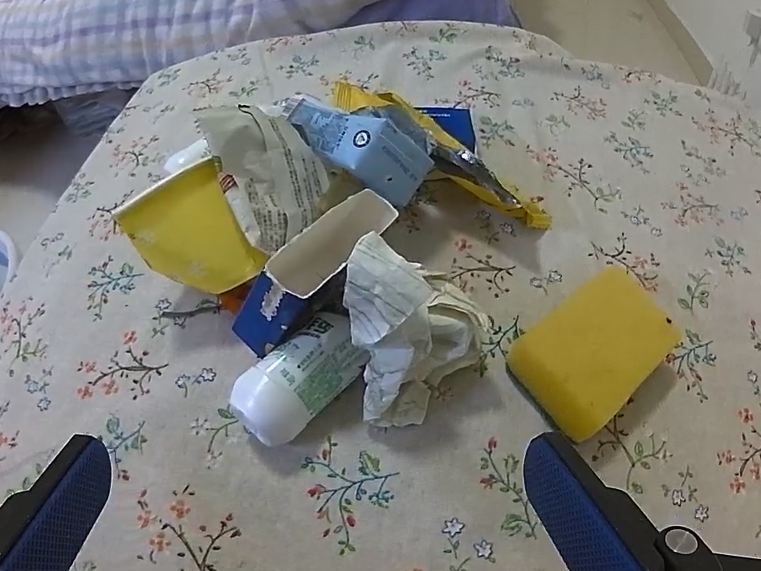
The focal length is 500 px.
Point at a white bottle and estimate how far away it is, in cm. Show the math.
Pixel: (306, 371)
Endpoints: (276, 348), (325, 406)
Apparent size = √((325 − 276)² + (406 − 348)²) = 76 px
Real size ≈ 3.6 cm
Distance from the camera = focal length × real size ÷ apparent size = 500 × 3.6 ÷ 76 = 23.7 cm
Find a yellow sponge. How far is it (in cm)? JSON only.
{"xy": [587, 356], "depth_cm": 21.4}
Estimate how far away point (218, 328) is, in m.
0.29
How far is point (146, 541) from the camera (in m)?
0.21
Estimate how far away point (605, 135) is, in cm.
36.2
